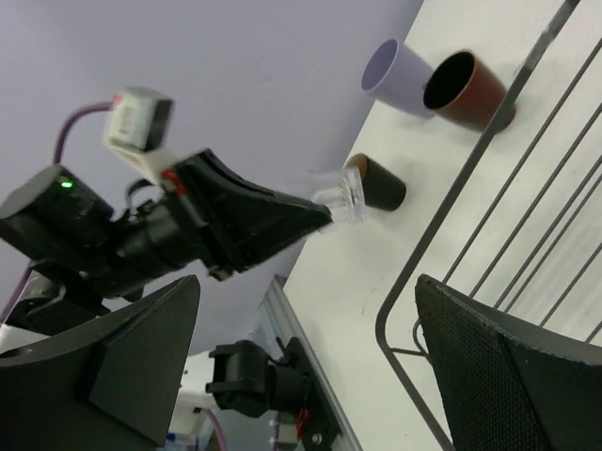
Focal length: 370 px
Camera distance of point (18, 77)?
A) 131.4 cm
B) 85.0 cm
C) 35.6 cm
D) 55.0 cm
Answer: D
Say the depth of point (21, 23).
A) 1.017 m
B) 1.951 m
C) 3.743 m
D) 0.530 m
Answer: D
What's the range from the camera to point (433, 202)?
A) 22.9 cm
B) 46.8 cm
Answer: B
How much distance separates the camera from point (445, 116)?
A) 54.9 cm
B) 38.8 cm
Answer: B
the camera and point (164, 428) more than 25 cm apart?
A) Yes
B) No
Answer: B
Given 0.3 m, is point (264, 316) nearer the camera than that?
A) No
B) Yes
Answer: A
